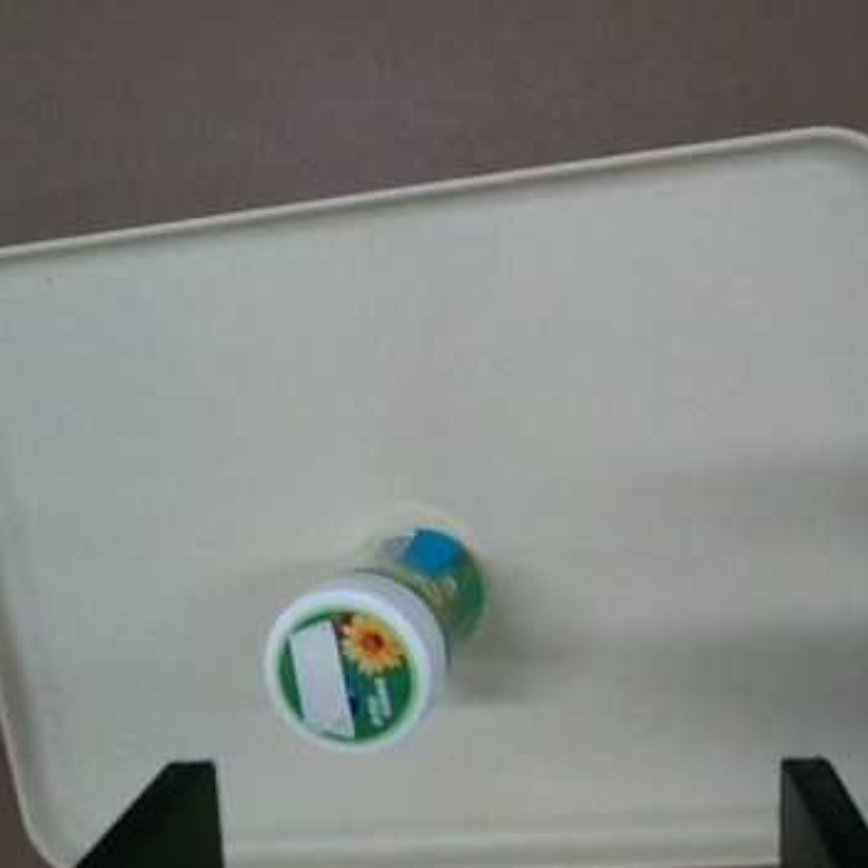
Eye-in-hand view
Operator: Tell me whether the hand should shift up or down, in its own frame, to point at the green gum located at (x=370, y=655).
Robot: down
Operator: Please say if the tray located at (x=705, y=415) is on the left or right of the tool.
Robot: right
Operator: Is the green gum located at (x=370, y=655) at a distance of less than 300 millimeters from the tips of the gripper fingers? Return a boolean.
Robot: True
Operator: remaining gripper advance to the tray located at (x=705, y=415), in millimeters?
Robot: 202
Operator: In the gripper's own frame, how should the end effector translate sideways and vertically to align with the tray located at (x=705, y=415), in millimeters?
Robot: right: 60, then up: 36
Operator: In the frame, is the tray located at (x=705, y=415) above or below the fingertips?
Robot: Above
